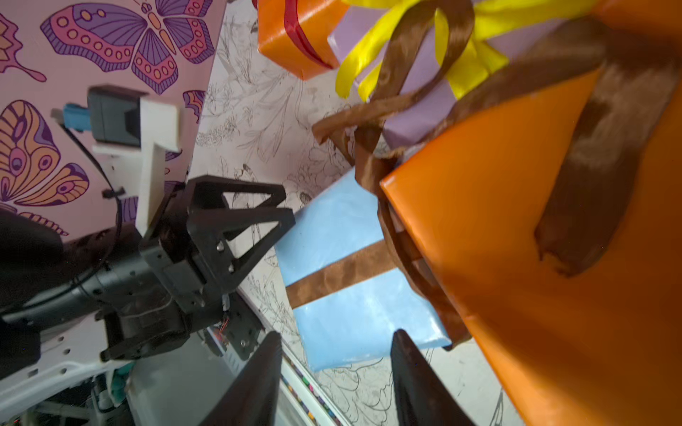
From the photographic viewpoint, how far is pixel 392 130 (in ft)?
0.575

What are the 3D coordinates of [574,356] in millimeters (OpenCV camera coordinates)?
(96, 55, 96)

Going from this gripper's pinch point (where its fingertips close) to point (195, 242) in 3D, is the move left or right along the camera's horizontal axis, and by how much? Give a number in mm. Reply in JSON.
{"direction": "left", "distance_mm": 98}

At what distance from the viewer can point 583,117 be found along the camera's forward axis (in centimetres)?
9.7

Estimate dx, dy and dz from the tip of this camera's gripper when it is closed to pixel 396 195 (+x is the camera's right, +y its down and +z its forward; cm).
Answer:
(3.5, -5.8, 4.2)

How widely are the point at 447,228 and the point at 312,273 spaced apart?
0.419ft

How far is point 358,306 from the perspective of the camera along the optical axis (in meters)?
0.185

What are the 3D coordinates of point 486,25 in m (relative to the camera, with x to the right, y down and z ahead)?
(0.086, -0.096, 0.134)

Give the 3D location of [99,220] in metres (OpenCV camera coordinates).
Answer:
(-0.500, 0.025, 0.508)

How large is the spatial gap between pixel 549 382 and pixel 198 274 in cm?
20.5

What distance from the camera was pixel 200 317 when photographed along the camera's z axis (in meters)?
0.368

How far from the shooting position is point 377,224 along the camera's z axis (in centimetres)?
18.0

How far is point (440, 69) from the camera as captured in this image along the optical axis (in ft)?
0.505

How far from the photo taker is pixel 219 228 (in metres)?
0.172

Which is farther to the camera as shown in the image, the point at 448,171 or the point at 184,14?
the point at 184,14

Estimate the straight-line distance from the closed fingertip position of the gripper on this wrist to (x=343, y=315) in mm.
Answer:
102

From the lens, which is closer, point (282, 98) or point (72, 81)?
point (282, 98)

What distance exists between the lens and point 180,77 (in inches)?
20.04

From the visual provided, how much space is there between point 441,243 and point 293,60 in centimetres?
25.2

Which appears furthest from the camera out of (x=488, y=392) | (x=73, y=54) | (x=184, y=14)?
(x=184, y=14)

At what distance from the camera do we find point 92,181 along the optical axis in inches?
18.68

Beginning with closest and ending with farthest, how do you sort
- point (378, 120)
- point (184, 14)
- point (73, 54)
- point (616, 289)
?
point (616, 289) < point (378, 120) < point (73, 54) < point (184, 14)

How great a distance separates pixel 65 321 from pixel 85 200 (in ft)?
1.438

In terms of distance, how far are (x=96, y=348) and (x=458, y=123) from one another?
0.421 m

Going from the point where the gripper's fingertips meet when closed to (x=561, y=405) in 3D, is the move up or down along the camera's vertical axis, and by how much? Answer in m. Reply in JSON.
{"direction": "down", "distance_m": 0.023}

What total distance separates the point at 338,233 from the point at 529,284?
0.126 m

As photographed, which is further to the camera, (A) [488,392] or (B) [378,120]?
(A) [488,392]
